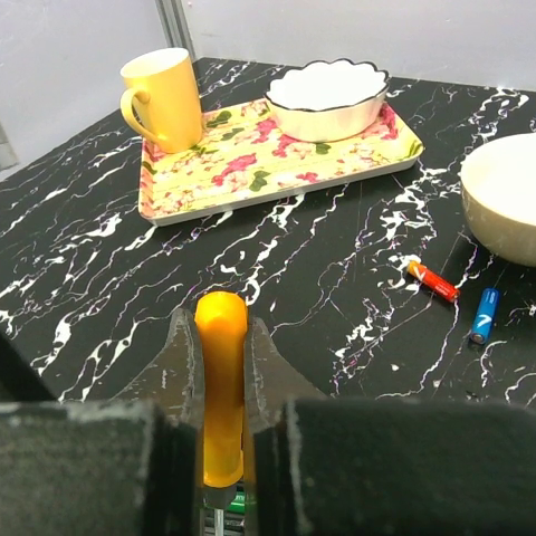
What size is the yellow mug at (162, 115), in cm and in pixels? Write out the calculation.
Real size ≈ 11.5 cm
Edge pixels: (150, 53), (170, 152)
Size in pixels = √((170 - 150)² + (152 - 53)²) = 101 px
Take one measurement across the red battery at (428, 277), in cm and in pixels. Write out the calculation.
Real size ≈ 4.2 cm
Edge pixels: (409, 265), (457, 297)
Size in pixels = √((457 - 409)² + (297 - 265)²) = 58 px
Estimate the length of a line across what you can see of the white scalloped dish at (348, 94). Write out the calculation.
Real size ≈ 12.5 cm
Edge pixels: (269, 106), (385, 96)
Size in pixels = √((385 - 269)² + (106 - 96)²) = 116 px
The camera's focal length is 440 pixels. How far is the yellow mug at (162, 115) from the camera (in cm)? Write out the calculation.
Depth = focal length × real size / size in pixels = 440 × 11.5 / 101 = 50.1 cm
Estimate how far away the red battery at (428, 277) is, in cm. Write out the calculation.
Depth = focal length × real size / size in pixels = 440 × 4.2 / 58 = 31.9 cm
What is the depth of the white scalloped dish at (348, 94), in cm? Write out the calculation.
Depth = focal length × real size / size in pixels = 440 × 12.5 / 116 = 47.4 cm
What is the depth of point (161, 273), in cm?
40.1
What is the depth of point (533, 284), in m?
0.315
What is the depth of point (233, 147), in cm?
52.5
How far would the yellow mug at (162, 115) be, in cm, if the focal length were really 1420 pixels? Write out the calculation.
Depth = focal length × real size / size in pixels = 1420 × 11.5 / 101 = 161.7 cm
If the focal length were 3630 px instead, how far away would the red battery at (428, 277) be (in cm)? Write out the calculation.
Depth = focal length × real size / size in pixels = 3630 × 4.2 / 58 = 262.9 cm
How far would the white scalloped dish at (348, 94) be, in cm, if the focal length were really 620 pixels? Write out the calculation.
Depth = focal length × real size / size in pixels = 620 × 12.5 / 116 = 66.8 cm
